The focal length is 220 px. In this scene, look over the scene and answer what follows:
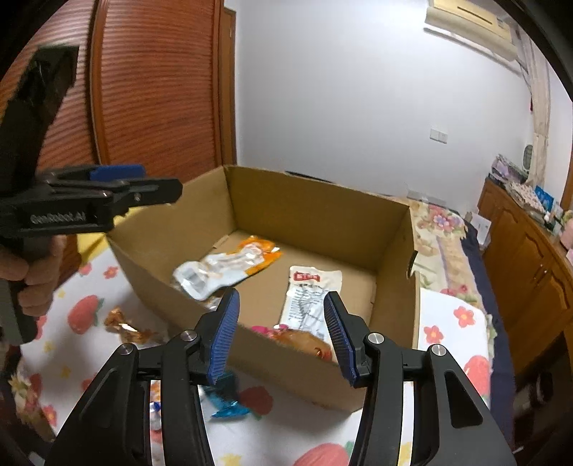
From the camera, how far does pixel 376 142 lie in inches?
65.09

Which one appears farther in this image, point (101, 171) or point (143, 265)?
point (143, 265)

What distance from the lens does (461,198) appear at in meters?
1.53

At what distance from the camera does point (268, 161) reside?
2196mm

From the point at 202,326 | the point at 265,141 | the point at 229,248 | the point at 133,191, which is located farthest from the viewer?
the point at 265,141

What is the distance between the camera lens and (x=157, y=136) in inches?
29.91

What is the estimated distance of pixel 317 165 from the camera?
6.602ft

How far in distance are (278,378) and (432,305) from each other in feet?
0.84

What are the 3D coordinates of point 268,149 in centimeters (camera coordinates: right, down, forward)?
(-12.3, -89.7, 211.6)

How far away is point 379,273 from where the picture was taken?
30.6 centimetres

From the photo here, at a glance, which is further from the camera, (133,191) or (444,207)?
(444,207)

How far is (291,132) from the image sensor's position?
1.92 meters

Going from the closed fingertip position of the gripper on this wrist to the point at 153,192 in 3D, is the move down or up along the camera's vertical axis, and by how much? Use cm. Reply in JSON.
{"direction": "up", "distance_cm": 6.5}

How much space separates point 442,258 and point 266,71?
2.05m

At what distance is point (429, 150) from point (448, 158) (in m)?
0.20

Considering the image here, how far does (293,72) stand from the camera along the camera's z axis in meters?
1.57

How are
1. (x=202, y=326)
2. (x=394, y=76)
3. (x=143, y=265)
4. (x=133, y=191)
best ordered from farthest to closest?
(x=394, y=76), (x=143, y=265), (x=133, y=191), (x=202, y=326)

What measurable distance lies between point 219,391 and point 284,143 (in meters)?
2.13

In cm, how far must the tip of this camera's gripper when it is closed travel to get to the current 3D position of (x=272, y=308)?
15.3

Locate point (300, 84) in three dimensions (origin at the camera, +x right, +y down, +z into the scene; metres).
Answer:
(0.176, -1.361, 1.619)

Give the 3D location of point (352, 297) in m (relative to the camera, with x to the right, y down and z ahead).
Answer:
(0.099, 0.083, 0.286)

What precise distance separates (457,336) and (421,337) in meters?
0.07

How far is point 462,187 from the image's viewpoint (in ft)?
4.83

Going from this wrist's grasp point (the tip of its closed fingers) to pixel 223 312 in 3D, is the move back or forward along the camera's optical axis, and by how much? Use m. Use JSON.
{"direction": "back", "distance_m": 0.036}

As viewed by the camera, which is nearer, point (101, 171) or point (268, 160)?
point (101, 171)

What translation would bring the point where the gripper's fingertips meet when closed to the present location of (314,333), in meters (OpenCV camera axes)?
(0.037, 0.070, 0.099)

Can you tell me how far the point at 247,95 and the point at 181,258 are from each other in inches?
83.92
